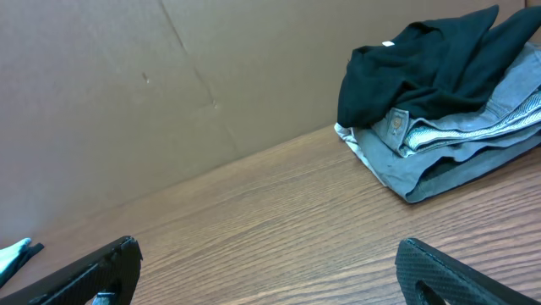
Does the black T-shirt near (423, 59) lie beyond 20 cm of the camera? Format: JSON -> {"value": true}
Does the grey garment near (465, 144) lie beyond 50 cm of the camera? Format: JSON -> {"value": false}
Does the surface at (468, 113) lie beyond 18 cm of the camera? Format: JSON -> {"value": true}
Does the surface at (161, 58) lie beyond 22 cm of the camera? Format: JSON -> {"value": true}
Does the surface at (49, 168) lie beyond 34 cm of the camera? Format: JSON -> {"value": true}
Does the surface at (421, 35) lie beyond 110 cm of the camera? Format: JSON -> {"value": false}
